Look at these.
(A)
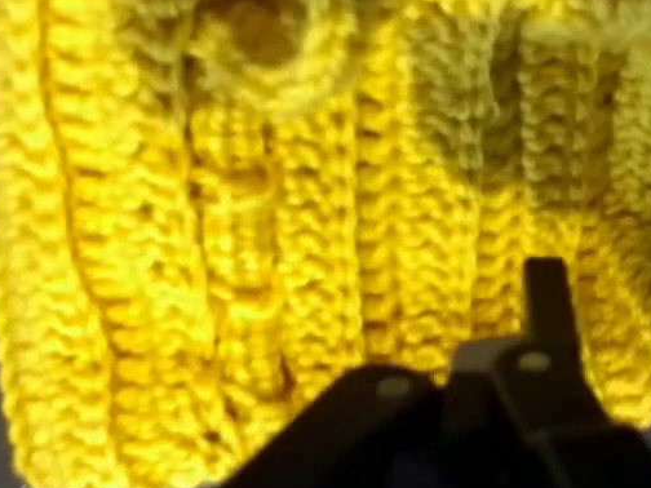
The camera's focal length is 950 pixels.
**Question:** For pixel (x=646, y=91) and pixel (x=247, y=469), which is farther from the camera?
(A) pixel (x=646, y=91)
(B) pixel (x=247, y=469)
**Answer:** (A)

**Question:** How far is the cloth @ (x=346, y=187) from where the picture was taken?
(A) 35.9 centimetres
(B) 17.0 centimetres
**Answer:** (B)

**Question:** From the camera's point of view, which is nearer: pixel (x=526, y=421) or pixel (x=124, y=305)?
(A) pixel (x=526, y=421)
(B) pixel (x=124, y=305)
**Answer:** (A)

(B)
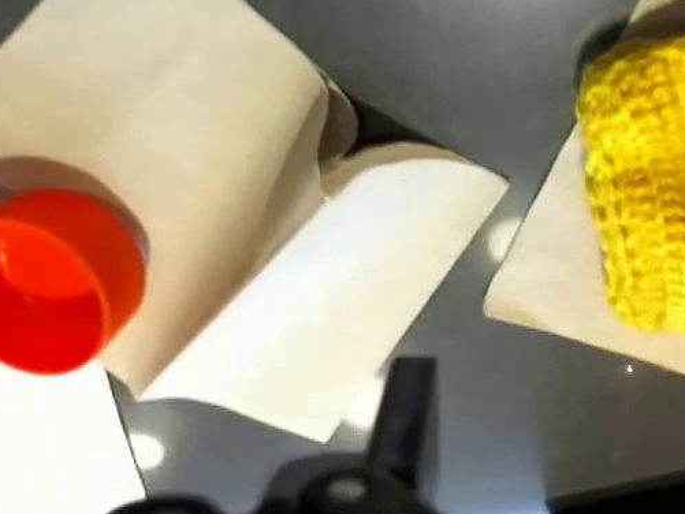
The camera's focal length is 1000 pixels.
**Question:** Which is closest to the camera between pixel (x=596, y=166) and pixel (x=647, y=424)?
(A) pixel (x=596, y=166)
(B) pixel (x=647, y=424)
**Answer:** (A)

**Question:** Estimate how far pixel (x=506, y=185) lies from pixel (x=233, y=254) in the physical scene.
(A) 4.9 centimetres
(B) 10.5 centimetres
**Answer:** (B)

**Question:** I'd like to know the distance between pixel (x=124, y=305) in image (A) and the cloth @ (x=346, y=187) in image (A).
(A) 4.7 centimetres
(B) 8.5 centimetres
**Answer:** (A)

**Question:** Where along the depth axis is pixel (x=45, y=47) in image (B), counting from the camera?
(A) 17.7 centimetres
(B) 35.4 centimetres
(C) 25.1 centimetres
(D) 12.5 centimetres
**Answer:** (B)

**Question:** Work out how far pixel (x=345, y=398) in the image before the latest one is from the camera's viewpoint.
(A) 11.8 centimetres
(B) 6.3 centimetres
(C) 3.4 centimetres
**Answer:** (A)

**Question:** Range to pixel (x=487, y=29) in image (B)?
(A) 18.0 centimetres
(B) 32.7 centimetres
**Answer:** (B)

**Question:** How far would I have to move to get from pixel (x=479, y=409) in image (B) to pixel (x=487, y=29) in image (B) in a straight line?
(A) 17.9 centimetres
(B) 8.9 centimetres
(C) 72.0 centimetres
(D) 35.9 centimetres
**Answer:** (A)

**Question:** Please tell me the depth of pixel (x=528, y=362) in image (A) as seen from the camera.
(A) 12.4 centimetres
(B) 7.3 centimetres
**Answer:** (A)

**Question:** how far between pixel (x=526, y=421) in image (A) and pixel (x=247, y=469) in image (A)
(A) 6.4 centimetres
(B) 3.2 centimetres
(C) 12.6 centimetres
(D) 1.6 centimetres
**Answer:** (B)

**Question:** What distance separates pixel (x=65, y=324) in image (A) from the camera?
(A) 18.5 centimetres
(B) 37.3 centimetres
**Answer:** (A)

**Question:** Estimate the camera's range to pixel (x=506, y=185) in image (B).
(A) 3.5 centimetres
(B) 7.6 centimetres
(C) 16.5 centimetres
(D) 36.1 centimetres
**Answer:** (D)

